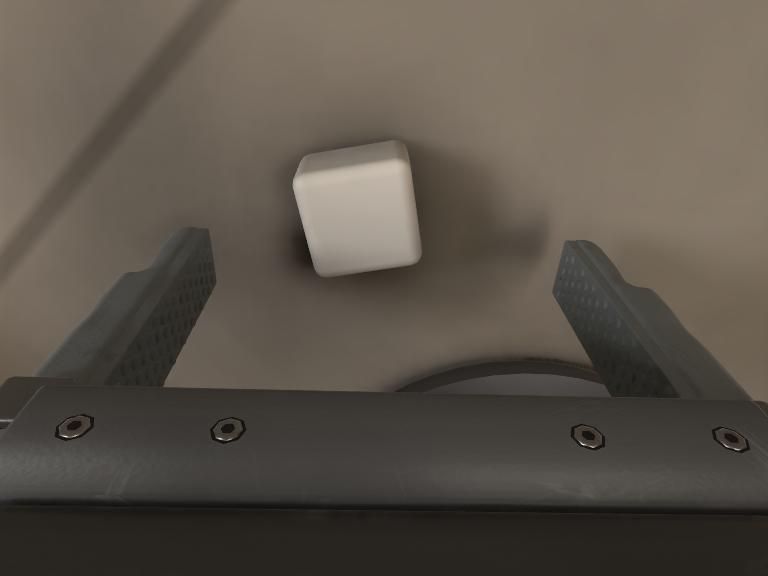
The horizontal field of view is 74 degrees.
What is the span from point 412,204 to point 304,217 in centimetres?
3.2

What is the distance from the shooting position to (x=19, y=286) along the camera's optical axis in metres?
0.19

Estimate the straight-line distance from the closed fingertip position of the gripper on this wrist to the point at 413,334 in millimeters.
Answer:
51

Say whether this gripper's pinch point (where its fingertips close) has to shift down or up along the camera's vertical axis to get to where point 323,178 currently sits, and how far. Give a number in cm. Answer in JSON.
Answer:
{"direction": "up", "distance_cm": 2.3}

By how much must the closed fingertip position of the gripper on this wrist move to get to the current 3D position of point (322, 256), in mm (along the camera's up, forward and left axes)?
(1, -7, 20)

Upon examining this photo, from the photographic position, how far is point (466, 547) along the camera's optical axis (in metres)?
0.06

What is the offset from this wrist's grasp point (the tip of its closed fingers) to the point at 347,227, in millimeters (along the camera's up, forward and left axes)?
(9, -12, 12)

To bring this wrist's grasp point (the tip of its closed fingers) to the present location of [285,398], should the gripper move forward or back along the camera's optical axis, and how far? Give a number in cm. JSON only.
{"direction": "back", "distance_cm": 8.8}

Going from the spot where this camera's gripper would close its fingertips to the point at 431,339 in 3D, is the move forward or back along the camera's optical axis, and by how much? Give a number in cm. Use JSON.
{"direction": "forward", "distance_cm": 4.3}

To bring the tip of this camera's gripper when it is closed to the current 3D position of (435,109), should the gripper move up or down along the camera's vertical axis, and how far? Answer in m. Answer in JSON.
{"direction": "up", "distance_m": 0.048}

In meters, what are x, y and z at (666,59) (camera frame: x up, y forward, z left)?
(0.069, 0.153, -0.085)

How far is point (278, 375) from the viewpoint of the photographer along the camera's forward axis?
0.21 meters

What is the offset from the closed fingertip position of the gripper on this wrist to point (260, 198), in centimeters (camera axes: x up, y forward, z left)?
(2.2, 1.0, 4.4)

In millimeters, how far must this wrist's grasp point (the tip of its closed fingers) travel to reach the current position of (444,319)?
49

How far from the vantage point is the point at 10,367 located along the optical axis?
210 millimetres

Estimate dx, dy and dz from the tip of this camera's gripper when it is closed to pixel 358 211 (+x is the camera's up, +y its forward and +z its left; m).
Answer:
(0.014, -0.015, 0.009)

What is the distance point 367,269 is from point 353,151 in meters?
0.04

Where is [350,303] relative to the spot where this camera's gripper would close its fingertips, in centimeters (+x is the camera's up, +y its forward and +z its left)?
(-1.5, 3.3, 1.4)

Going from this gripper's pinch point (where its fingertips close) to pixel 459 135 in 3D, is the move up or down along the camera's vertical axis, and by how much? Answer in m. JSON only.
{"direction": "up", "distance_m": 0.041}

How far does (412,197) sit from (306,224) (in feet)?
0.11
